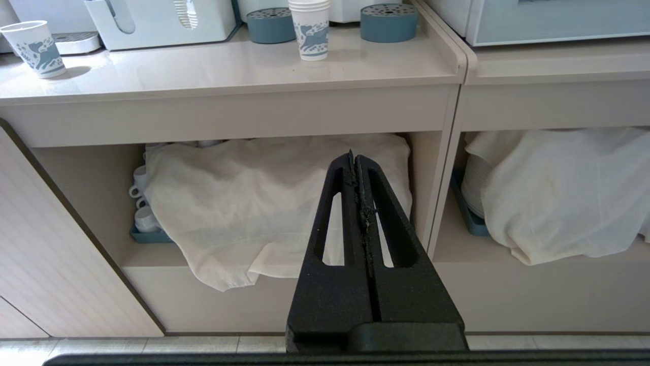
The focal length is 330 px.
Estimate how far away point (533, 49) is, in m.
0.596
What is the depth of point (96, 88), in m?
0.577
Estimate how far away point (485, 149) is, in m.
0.799
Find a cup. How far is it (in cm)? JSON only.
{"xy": [28, 34], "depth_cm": 58.6}
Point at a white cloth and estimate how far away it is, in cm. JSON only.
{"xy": [233, 191], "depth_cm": 84.1}
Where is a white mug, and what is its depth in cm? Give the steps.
Position in the image: (148, 225)
Endpoints: (138, 209), (151, 232)
Apparent span = √((151 - 138)² + (232 - 209)²) = 26 px
True span ≈ 7.3 cm
Distance from the camera = focal length × true span / apparent span = 330 × 7.3 / 26 = 92.7 cm
